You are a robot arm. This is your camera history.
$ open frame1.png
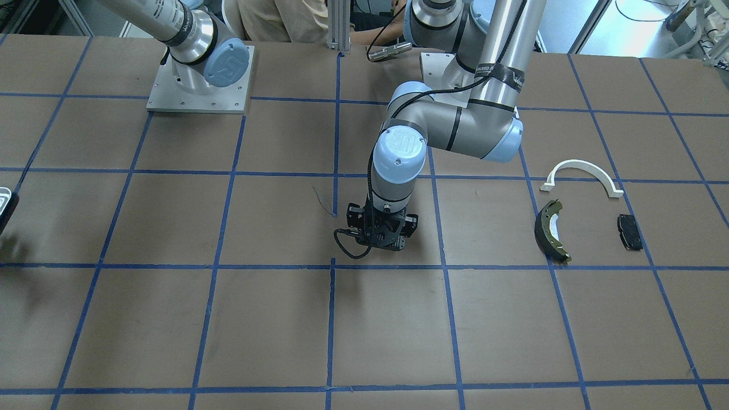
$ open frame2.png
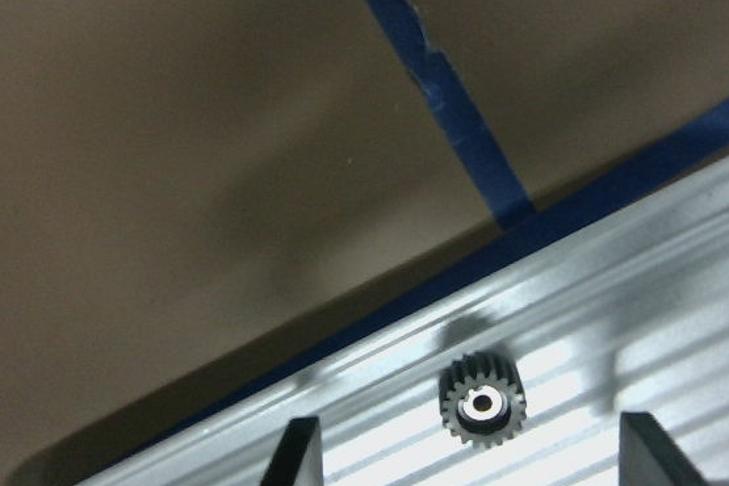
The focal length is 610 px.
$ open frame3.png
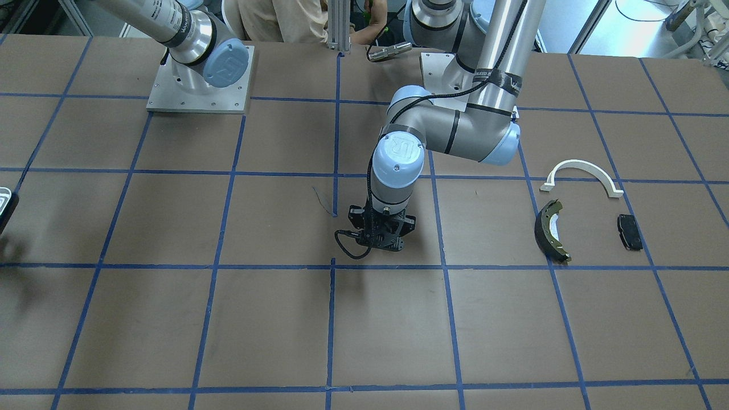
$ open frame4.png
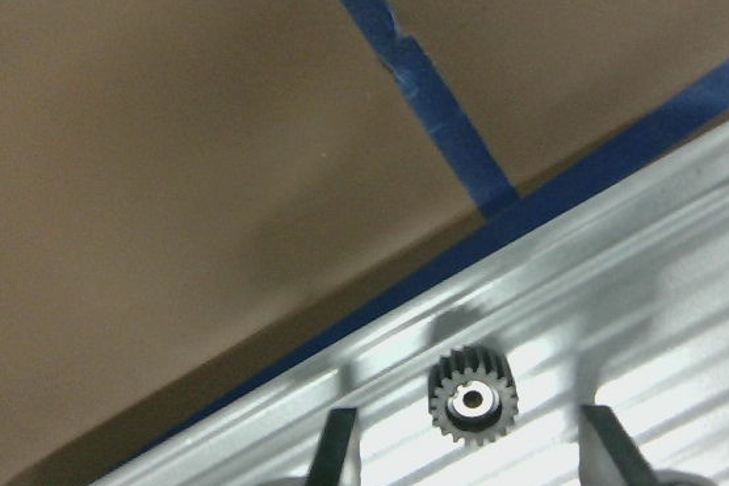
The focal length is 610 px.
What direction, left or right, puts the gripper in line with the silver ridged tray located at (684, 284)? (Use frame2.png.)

Right

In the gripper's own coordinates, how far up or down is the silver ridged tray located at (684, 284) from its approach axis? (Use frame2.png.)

Up: 4.2 centimeters

